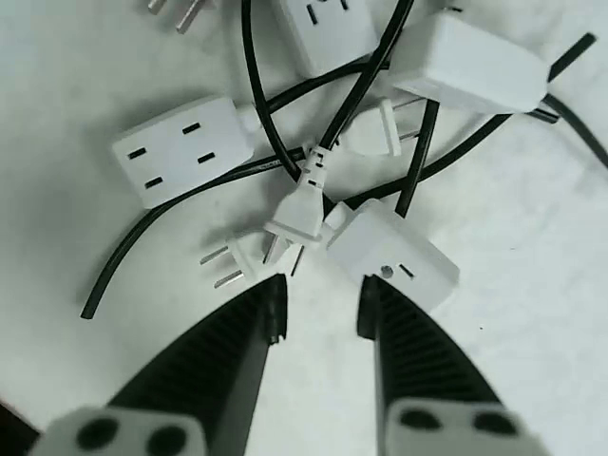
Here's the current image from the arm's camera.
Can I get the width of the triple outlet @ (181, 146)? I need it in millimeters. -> Edge to edge, the triple outlet @ (181, 146) spans 30mm.
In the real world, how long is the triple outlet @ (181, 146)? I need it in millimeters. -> The longest side of the triple outlet @ (181, 146) is approximately 48mm.
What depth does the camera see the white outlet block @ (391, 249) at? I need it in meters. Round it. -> In this image, the depth of the white outlet block @ (391, 249) is roughly 0.16m.
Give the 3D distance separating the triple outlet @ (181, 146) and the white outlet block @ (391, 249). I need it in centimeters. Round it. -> The straight-line distance between the triple outlet @ (181, 146) and the white outlet block @ (391, 249) is 9cm.
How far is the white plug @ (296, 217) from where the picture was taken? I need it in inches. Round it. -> From where the picture was taken, the white plug @ (296, 217) is about 7in away.
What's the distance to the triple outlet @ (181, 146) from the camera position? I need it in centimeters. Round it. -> The z-distance from the camera to the triple outlet @ (181, 146) is 16cm.
